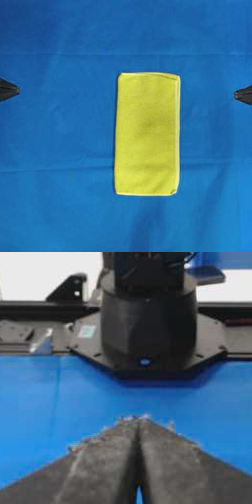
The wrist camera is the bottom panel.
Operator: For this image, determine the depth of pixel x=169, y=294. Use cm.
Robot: Roughly 75.7 centimetres
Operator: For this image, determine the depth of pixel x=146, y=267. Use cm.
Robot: Roughly 73.5 centimetres
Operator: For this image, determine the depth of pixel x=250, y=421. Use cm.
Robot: Roughly 71.1 centimetres
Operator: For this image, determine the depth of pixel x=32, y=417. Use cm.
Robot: Roughly 71.6 centimetres
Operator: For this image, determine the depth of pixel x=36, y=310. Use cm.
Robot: Roughly 95.4 centimetres
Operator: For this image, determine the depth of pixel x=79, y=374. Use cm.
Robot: Roughly 80.1 centimetres
